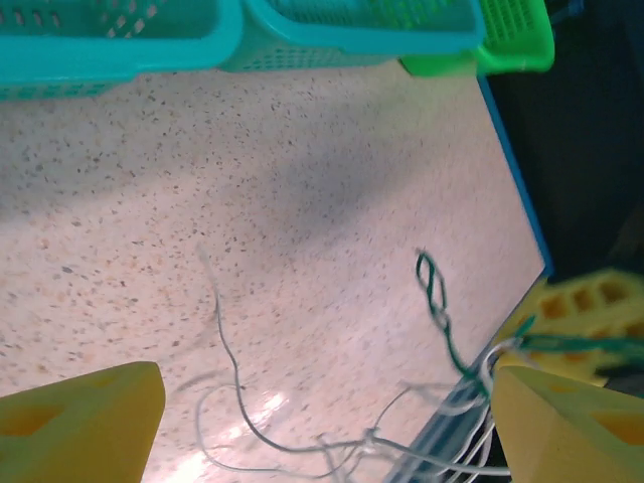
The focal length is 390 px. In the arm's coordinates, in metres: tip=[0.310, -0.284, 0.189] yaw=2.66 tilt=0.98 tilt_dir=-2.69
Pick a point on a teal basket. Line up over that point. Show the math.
Teal basket: at (289, 34)
Spot straight below the gripper: (123, 359)
Offset right in the image ~ 0.032 m
Offset up in the image ~ 0.167 m
Image right, in the arm's axes = (cos(yaw), sin(yaw)) = (cos(2.66), sin(2.66)) = (-0.886, 0.463)
Image up, in the arm's axes = (-sin(yaw), cos(yaw)) = (-0.463, -0.886)
Move = offset right * image right + offset up * image up = 0.032 * (-0.886, 0.463) + 0.167 * (-0.463, -0.886) = (-0.106, -0.133) m
Goal = tip + move = (0.310, -0.284) + (-0.106, -0.133) = (0.204, -0.417) m
Length of the move = sqrt((-0.106)**2 + (-0.133)**2) = 0.170 m
Lined up to begin with (within 0.02 m)? 0.170 >= 0.02, so no
